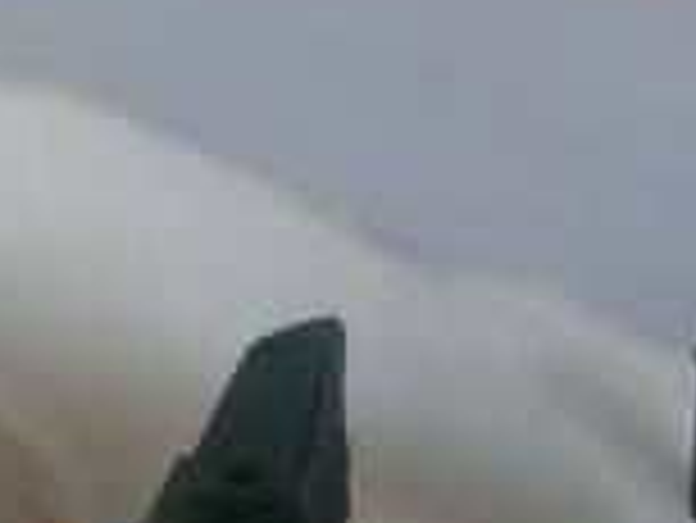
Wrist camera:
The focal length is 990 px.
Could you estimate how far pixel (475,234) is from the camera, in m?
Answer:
It's roughly 0.249 m from the lens.
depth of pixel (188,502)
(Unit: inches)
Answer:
Estimated at 2.8 in.
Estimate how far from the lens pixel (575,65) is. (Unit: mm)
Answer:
It's about 288 mm away.
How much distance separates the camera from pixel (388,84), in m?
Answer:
Pixel (388,84) sits about 0.296 m away.
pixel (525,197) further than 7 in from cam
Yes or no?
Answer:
yes
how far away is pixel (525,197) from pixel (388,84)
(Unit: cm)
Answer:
They're about 6.4 cm apart.
